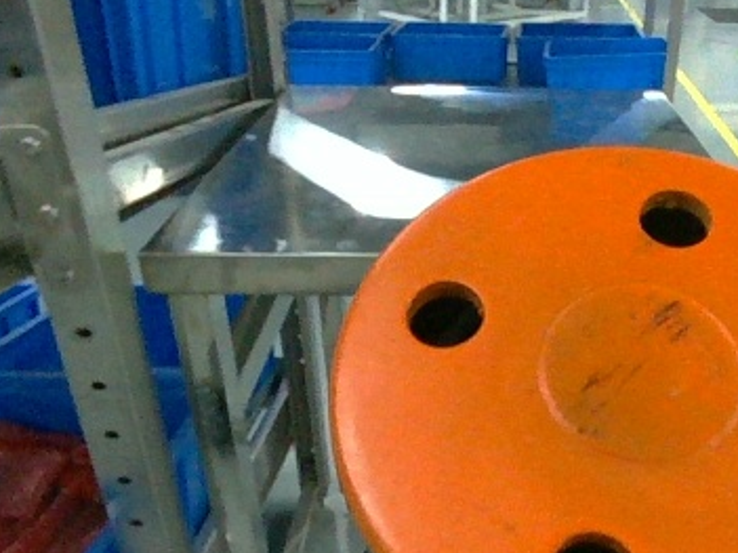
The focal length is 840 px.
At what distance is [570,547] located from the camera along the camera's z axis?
0.060 meters

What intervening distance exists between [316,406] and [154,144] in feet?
2.490

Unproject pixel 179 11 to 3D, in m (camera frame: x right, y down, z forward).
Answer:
(-0.225, -0.319, 1.104)

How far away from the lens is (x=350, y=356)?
6.8cm

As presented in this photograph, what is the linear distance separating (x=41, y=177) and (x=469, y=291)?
24.15 inches

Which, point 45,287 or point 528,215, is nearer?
point 528,215

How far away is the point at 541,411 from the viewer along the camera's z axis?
0.061m

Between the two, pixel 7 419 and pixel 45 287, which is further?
pixel 7 419

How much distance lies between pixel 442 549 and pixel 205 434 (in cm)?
78.3

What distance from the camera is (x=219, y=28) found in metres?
1.232

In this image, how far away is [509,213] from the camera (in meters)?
0.070

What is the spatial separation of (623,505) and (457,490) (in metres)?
0.012

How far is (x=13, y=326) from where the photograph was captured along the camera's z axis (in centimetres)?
154.5

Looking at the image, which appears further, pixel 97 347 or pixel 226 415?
pixel 226 415

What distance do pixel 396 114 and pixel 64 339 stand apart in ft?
1.925

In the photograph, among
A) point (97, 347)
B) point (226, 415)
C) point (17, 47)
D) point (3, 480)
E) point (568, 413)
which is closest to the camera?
point (568, 413)

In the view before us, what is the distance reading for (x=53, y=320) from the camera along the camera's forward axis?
683 millimetres

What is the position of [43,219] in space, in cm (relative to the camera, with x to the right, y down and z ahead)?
(-23.0, -3.8, 64.4)

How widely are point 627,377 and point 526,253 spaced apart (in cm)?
1.3

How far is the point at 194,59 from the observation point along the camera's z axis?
45.31 inches

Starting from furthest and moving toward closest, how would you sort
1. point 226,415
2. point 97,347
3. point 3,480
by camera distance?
1. point 3,480
2. point 226,415
3. point 97,347

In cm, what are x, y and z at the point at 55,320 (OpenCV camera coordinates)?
(-23.8, 3.6, 68.3)

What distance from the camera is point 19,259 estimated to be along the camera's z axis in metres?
0.655
